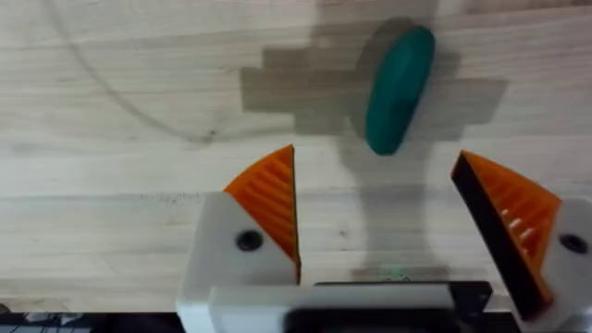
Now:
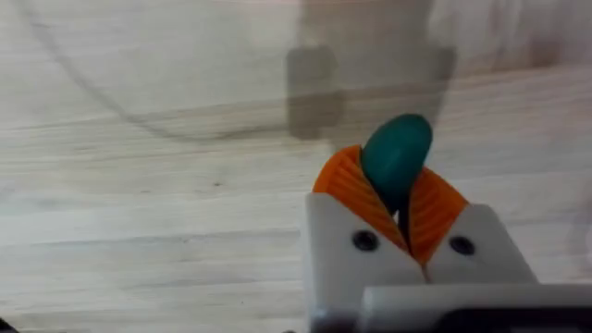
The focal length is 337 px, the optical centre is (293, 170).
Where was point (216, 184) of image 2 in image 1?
[212, 133]
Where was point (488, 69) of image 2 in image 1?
[526, 4]
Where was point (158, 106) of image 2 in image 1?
[149, 34]
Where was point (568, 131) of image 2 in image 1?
out of view
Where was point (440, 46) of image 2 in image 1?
out of view
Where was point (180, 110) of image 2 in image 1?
[174, 40]
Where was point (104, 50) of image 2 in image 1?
out of view
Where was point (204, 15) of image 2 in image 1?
out of view
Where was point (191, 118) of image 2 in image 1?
[186, 51]
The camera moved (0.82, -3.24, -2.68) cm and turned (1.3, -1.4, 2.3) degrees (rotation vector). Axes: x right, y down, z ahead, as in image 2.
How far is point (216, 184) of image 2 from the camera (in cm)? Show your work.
Same point in image 1: (212, 133)
Lens distortion: small
Corrected for the turn = (212, 133) rotated by (-1.3, 1.4, -2.3) degrees = (220, 144)
Disparity in y = 144 - 184 = -40 px
Pixels from centre = 144 - 170 = -26 px
Depth = (focal length × move down - pixels from centre × move ahead) / disparity = (337 × (-3.24) - (-26) × (-2.68)) / (-40) = (-1091.88 - 69.68) / (-40) = -1161.56 / (-40) = 29.0 cm
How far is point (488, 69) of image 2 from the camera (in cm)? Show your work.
Same point in image 1: (526, 4)
Lens distortion: small
Corrected for the turn = (526, 4) rotated by (-1.3, 1.4, -2.3) degrees = (529, 1)
Disparity in y = 1 - 69 = -68 px
Pixels from centre = 1 - 170 = -169 px
Depth = (focal length × move down - pixels from centre × move ahead) / disparity = (337 × (-3.24) - (-169) × (-2.68)) / (-68) = (-1091.88 - 452.92) / (-68) = -1544.8 / (-68) = 22.7 cm
